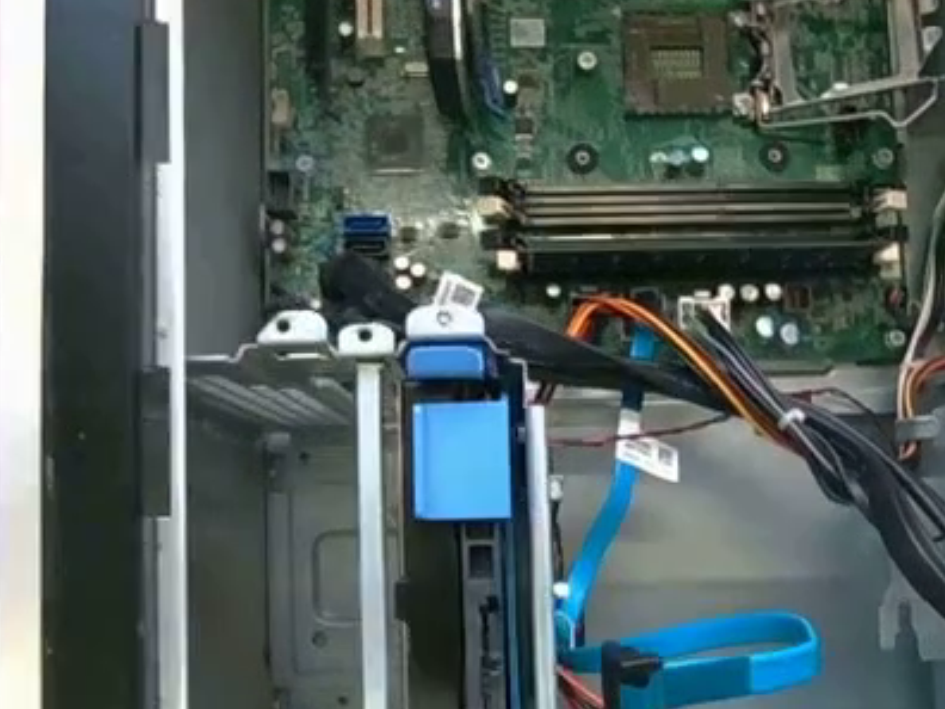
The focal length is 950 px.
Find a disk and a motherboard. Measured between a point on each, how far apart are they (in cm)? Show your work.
Disk: pixel (468, 593), depth ≈ 21.7 cm
Motherboard: pixel (631, 89), depth ≈ 36.7 cm
Gap across the image ≈ 18.0 cm
Depth gap = 36.7 - 21.7 = 15.0 cm
Distance = sqrt(gap across the image^2 + depth gap^2) = sqrt(18.0^2 + 15.0^2) = 23.4 cm
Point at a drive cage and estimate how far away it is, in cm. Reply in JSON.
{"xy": [309, 593], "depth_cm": 36.0}
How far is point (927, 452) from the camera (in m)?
0.33
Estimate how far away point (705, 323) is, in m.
0.33
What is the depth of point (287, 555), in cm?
36.1
